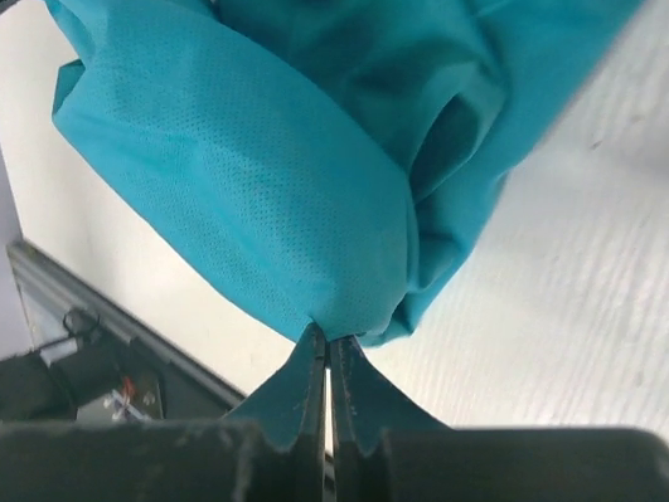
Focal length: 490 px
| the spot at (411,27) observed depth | 22 centimeters |
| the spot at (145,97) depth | 14 centimeters |
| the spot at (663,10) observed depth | 17 centimeters |
